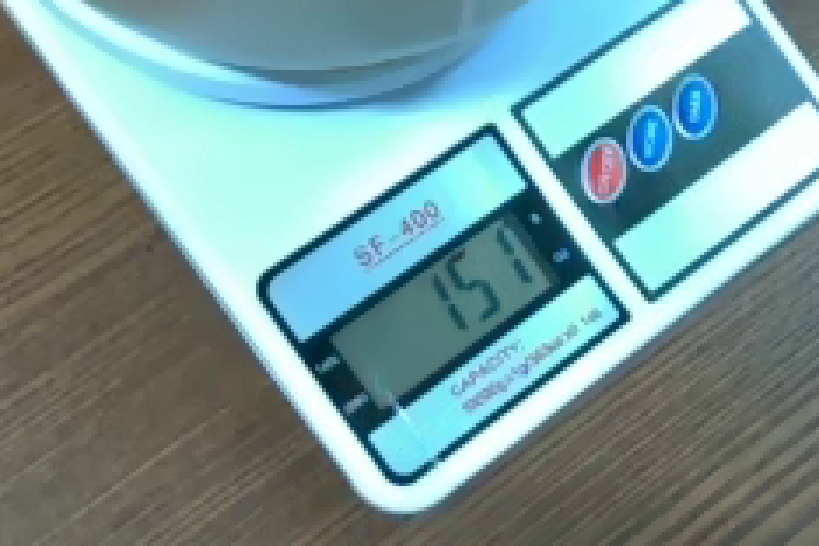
> Looking at this picture, how long is the display at (x=484, y=281), in meters? Answer in a sentence.
It's about 0.049m long.
> Okay, the bowl versus the display at (x=484, y=281): which one's closer to the camera? Answer in a sentence.
The bowl sits closer.
> I'm about to grab the display at (x=484, y=281). How wide is it, in meters? Tell me briefly.
Looks like 0.019m.
